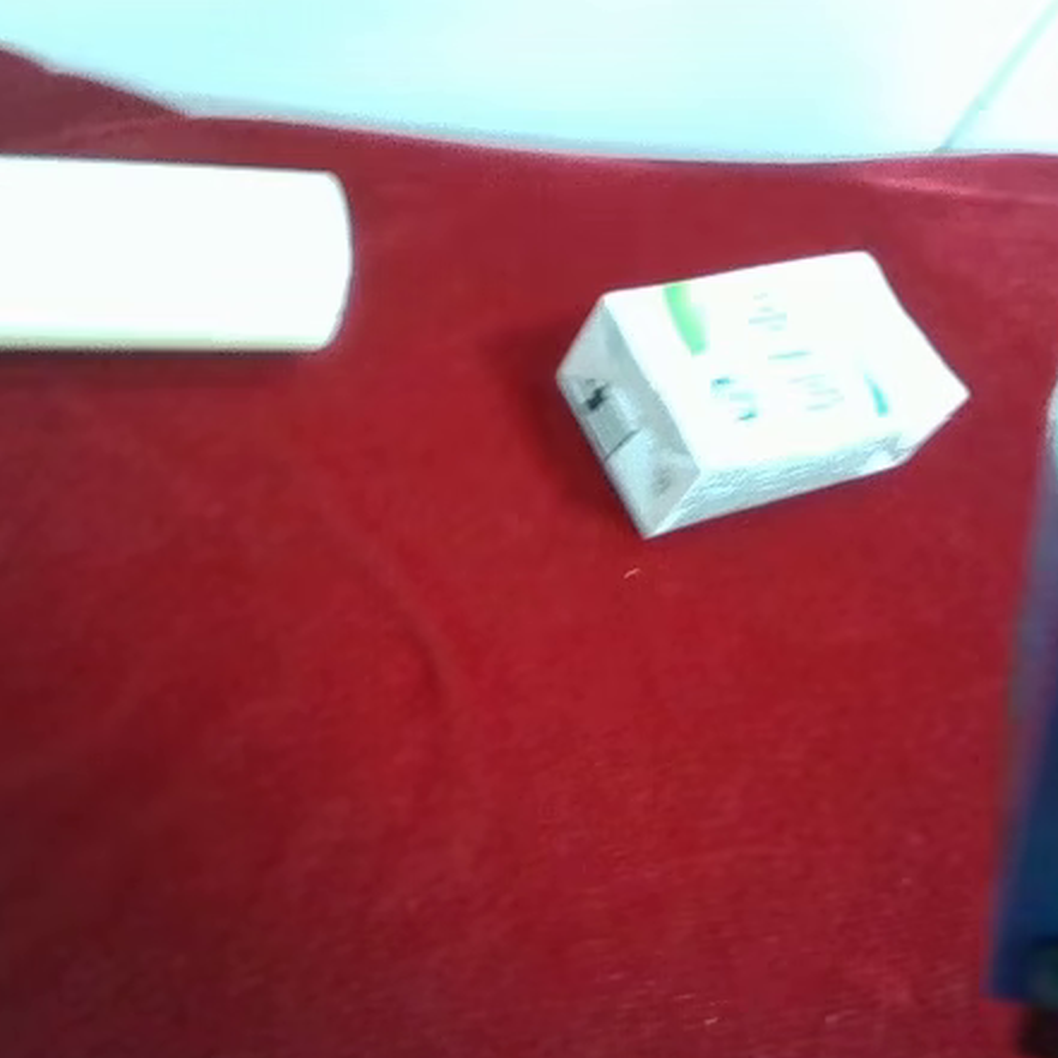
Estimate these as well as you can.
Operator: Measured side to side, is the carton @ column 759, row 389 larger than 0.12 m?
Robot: no
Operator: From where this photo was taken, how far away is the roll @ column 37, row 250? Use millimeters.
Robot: 375 mm
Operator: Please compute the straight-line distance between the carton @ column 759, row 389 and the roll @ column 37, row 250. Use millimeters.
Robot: 206 mm
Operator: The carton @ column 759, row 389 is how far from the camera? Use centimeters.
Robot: 43.7 cm
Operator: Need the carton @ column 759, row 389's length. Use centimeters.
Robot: 11.5 cm
